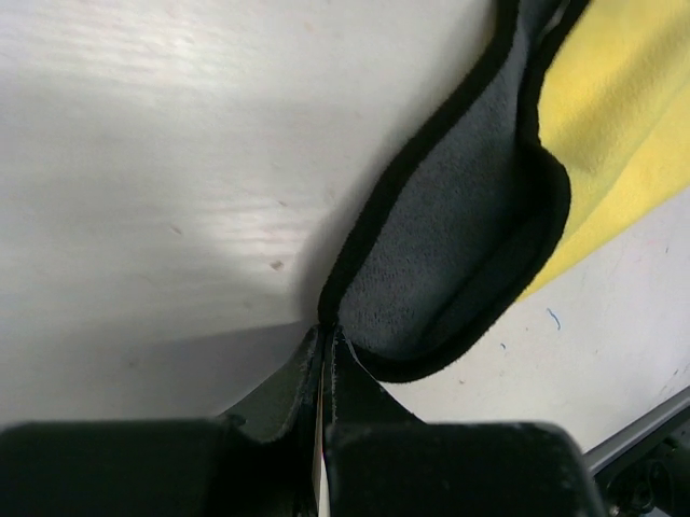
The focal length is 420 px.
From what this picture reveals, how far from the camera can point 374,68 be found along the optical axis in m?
0.135

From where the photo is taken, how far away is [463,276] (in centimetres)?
18.0

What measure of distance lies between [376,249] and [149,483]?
0.418ft

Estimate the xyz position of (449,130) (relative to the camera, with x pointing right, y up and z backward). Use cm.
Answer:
(3.6, 4.9, -15.6)

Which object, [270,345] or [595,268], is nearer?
[270,345]

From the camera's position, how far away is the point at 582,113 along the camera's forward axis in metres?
0.186

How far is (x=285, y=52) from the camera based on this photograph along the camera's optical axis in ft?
0.390

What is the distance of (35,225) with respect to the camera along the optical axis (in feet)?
0.324

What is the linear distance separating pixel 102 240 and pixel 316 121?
69 millimetres

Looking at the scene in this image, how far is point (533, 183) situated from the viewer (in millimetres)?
184

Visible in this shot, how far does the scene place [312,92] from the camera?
0.415ft

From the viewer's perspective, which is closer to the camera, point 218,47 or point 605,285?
point 218,47

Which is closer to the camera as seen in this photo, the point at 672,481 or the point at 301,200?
the point at 301,200

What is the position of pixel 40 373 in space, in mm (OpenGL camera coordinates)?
(-81, -29, -108)

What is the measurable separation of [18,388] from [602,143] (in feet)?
0.772

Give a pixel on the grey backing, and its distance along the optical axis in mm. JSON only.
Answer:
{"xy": [453, 236], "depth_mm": 171}

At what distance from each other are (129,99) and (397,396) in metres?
0.150

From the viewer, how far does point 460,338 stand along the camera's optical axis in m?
0.179
